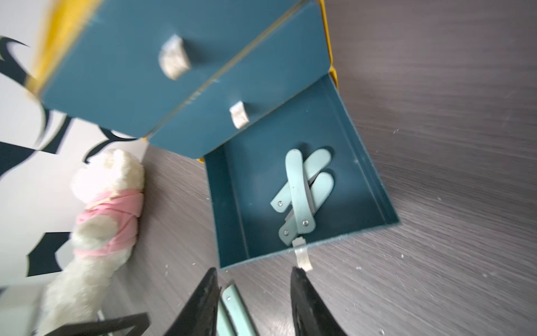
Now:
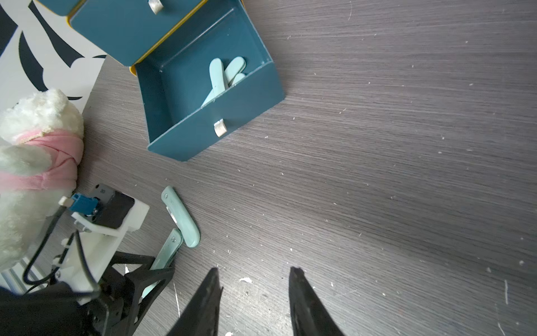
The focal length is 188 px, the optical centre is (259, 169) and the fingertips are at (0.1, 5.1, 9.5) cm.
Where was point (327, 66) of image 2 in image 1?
[462, 192]
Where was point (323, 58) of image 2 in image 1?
[455, 178]
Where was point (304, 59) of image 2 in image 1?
[420, 171]
